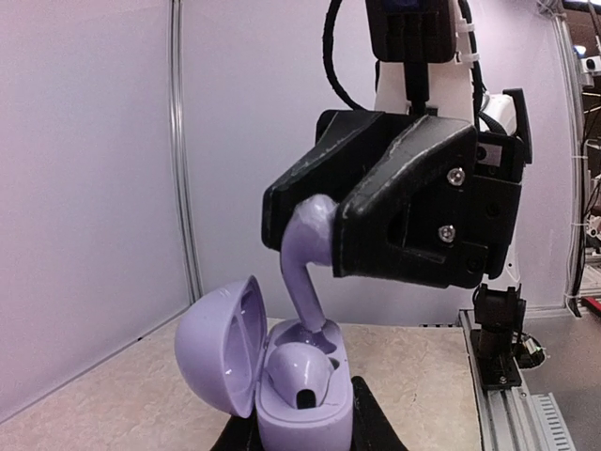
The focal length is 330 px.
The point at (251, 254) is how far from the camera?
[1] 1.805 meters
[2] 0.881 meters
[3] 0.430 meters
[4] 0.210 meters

[2] 0.881 meters

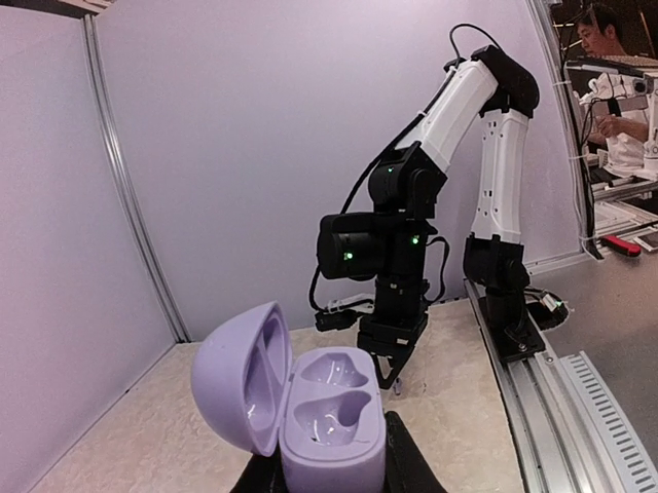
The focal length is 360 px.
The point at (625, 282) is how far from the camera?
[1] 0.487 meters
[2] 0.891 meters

[1] 0.487 meters

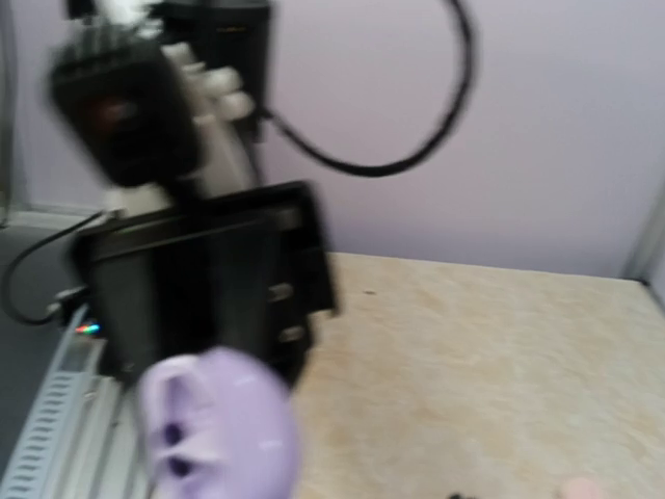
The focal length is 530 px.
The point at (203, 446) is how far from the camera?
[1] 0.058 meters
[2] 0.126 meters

[2] 0.126 meters

